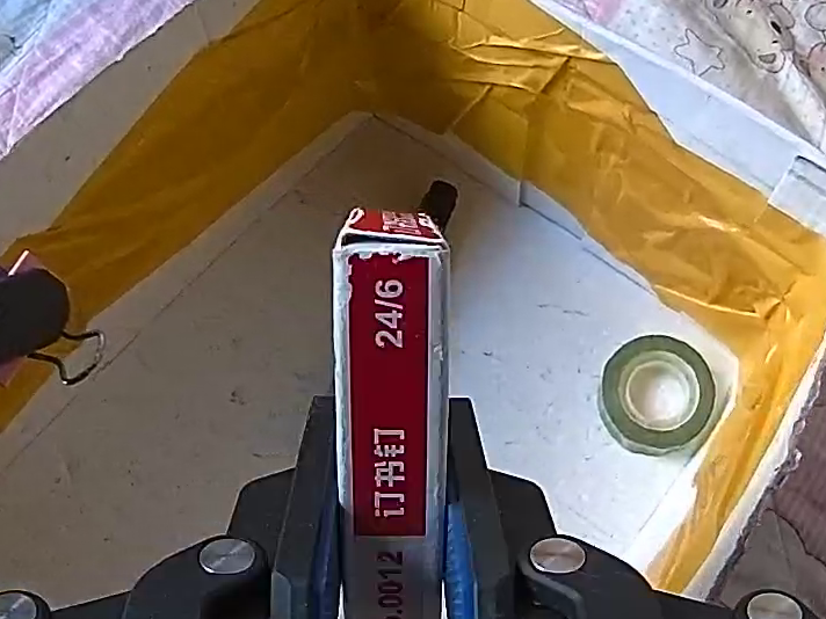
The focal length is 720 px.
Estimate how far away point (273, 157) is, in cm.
32.1
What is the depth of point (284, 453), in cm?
27.5
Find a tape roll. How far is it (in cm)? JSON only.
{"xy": [658, 391], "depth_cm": 26.8}
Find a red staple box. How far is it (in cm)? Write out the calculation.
Pixel: (391, 377)
Edges: (337, 443), (446, 443)
Span in pixels = 446 - 337 = 109 px
Physical span ~ 1.4 cm
Distance = focal length * physical span / span in pixels = 720 * 1.4 / 109 = 9.2 cm
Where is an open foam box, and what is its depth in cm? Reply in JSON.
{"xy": [110, 122], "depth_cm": 23.7}
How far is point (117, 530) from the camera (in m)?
0.26
